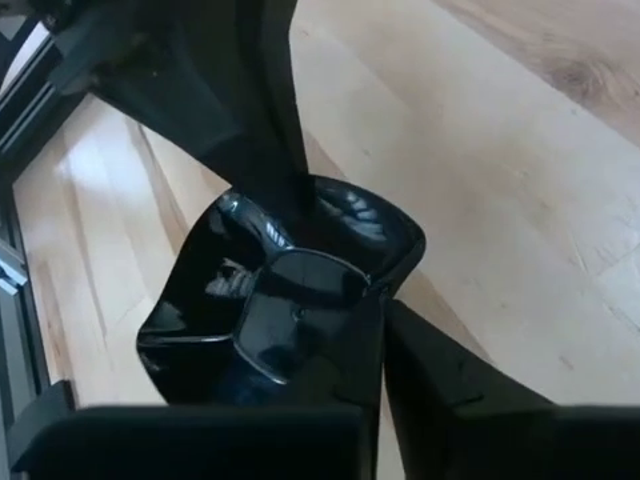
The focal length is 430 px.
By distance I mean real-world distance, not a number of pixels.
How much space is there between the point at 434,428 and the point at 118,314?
24.2cm

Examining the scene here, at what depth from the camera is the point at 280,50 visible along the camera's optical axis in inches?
5.19

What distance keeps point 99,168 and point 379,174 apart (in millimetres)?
223

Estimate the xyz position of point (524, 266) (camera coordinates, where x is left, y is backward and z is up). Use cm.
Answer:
(-7.0, -14.6, -0.9)

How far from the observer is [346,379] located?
0.216 ft

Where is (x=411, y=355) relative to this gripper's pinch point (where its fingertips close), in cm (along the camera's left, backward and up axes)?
(-0.1, 3.2, -0.1)

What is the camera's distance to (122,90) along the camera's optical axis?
0.129 meters

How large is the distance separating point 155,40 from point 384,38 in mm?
123

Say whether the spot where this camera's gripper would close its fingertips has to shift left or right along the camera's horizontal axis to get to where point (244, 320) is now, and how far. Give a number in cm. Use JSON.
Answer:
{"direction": "left", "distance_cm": 3.9}

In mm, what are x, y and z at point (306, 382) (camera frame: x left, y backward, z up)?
(2, -65, -21)

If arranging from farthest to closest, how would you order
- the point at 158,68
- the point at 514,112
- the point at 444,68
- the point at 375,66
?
the point at 375,66 → the point at 444,68 → the point at 514,112 → the point at 158,68

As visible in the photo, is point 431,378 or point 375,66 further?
point 375,66

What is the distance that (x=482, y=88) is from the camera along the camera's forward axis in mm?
168

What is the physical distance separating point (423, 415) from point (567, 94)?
5.22 inches

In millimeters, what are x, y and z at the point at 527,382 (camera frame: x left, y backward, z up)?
(-68, -139, -47)

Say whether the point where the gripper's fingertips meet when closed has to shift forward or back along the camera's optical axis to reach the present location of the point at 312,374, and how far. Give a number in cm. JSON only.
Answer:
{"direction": "back", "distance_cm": 4.1}

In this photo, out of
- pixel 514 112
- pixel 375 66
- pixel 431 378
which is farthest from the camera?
pixel 375 66

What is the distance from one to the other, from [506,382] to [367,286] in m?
0.063

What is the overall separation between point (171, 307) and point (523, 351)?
120 millimetres

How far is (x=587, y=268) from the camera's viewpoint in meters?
0.136

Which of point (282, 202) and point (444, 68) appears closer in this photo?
point (282, 202)

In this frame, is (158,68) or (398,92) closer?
(158,68)

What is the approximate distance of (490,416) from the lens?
0.047m

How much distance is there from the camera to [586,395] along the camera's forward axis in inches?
5.10

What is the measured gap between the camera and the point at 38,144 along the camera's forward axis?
366 mm

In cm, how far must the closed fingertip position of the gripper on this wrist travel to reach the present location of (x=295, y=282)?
3.5

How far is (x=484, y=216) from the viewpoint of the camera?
156 mm
